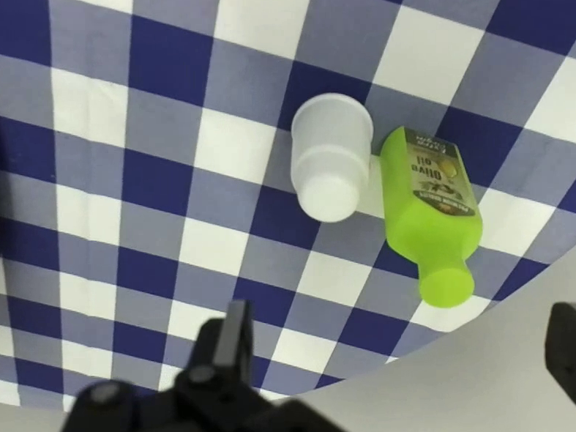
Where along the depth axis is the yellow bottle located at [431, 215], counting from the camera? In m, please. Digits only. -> 0.221
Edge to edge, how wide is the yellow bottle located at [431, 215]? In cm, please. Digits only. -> 4.0
